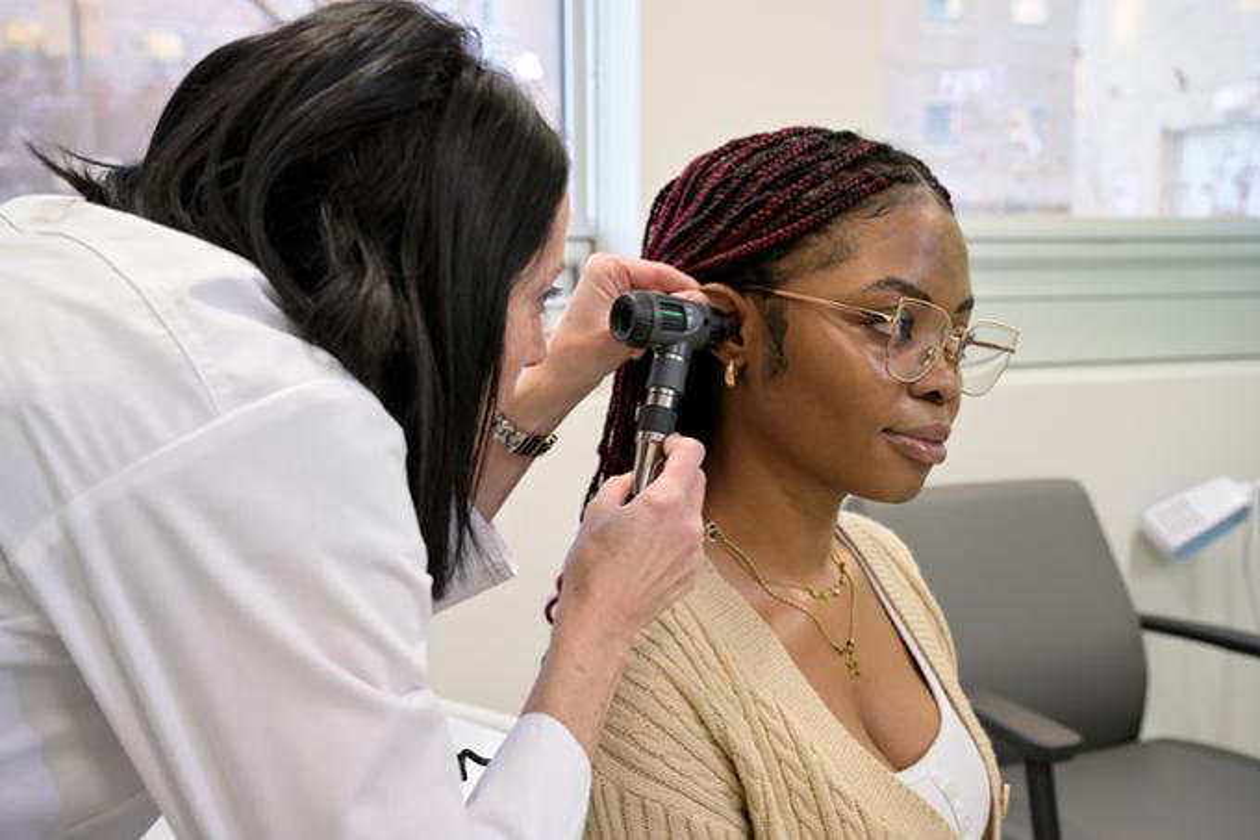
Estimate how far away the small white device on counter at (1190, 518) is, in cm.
230.9
